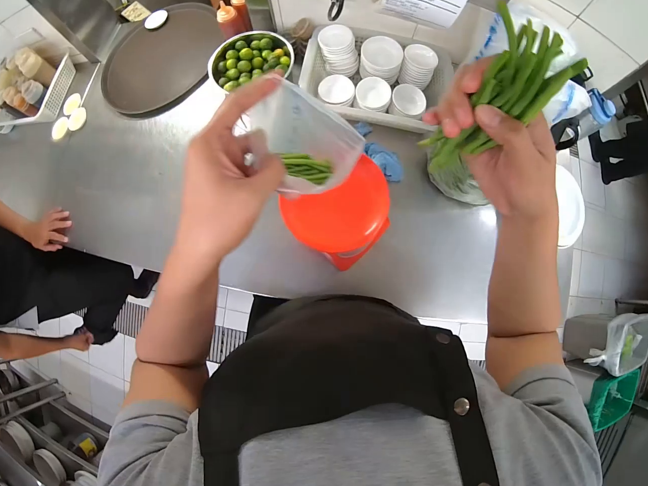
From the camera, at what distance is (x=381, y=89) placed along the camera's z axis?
57.7 centimetres

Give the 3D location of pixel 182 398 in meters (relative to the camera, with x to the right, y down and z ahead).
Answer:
(-0.139, 0.156, 0.257)

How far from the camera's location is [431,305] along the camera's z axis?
666 mm

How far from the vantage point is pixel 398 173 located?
60.8cm

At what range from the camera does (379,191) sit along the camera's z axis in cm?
47.1

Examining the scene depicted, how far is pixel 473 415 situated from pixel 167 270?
0.925ft

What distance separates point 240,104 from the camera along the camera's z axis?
0.699 feet

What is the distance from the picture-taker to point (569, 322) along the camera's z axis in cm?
151.3

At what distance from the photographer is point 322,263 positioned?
2.147 ft

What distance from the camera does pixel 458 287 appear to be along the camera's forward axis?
648mm

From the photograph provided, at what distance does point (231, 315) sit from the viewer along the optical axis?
4.787 feet

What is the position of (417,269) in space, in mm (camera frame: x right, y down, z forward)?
(209, 60, 669)

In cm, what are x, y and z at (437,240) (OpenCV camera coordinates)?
(25.1, -0.5, 65.1)
